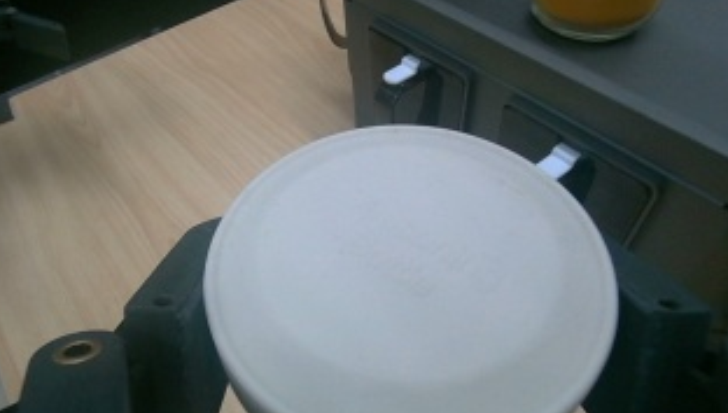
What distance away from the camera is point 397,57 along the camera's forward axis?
354 mm

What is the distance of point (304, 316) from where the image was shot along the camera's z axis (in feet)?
0.235

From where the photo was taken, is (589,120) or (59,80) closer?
(589,120)

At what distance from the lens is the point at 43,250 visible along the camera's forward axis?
1.346ft

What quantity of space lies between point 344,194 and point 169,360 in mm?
38

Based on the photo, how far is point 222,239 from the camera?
0.267 feet

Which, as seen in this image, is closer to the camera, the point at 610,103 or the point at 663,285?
the point at 663,285

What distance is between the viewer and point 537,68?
11.15 inches

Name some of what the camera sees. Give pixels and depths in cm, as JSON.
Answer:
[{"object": "round white lid", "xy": [409, 292], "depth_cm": 7.4}]

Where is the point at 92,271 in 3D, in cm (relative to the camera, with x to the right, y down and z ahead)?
(-21.5, 5.2, 39.1)

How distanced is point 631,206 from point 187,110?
0.426 m

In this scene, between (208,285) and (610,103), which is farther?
(610,103)

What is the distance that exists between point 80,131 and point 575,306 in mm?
564

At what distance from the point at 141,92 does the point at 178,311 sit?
0.561 metres

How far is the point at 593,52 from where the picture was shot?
30.9 centimetres

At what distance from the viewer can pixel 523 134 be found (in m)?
0.313

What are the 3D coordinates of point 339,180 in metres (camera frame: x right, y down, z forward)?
(-0.004, -0.004, 0.089)

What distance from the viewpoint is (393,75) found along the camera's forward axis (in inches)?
12.99
